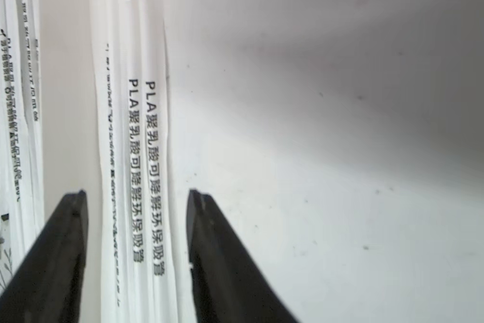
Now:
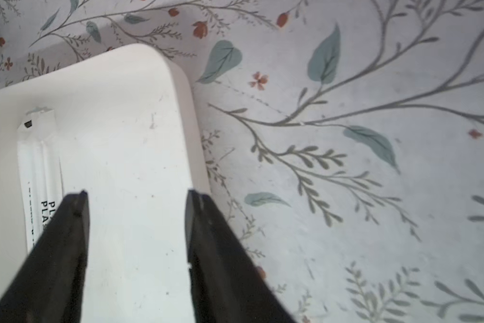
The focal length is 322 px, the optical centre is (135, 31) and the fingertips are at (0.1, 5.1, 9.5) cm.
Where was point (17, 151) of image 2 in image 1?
[90, 2]
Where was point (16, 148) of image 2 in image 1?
out of view
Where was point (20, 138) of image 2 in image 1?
out of view
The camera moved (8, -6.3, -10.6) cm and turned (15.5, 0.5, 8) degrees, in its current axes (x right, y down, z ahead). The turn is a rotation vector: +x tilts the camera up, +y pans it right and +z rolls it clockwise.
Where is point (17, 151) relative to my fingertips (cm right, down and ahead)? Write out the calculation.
In image 1: (90, 2)
Lens distortion: small
With the camera's turn undone = (90, 2) rotated by (-15.5, -0.5, -8) degrees = (89, 96)
Disparity in x = 89 - 17 = 72 px
Pixels from centre = 89 - 135 = -46 px
Depth = (focal length * move right - pixels from centre * move ahead) / disparity = (322 * 8 - (-46) * (-10.6)) / 72 = (2576 - 487.6) / 72 = 2088.4 / 72 = 29.0 cm
Right of the camera ~ -10.6 cm
Down from the camera ~ 10.1 cm
Offset = (right, down, depth) - fingertips = (-10.6, 10.1, 29.0) - (0.1, 5.1, 9.5) = (-10.7, 5.0, 19.5) cm
Between the fingers? no
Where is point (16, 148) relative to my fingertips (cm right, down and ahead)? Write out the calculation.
In image 1: out of view, so can't triangulate
Depth by eye ~ 29.2 cm
Right of the camera ~ -10.8 cm
Down from the camera ~ 9.9 cm
Offset = (right, down, depth) - fingertips = (-10.8, 9.9, 29.2) - (0.1, 5.1, 9.5) = (-10.9, 4.8, 19.7) cm
Between the fingers? no
